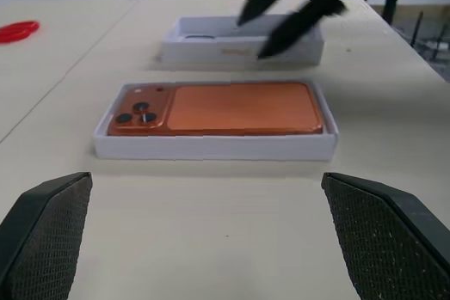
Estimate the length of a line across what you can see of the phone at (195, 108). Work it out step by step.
Physical size ~ 15.8 cm
Opposite edges: (117, 108), (318, 108)
Size in pixels = 318 - 117 = 201 px
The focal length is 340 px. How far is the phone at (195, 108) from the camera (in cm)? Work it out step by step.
Distance = focal length * physical size / size in pixels = 340 * 15.8 / 201 = 26.7 cm
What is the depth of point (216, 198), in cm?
21.8
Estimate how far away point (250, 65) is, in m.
0.373
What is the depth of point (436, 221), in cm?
6.8
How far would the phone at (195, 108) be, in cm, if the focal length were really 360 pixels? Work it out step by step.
Distance = focal length * physical size / size in pixels = 360 * 15.8 / 201 = 28.3 cm
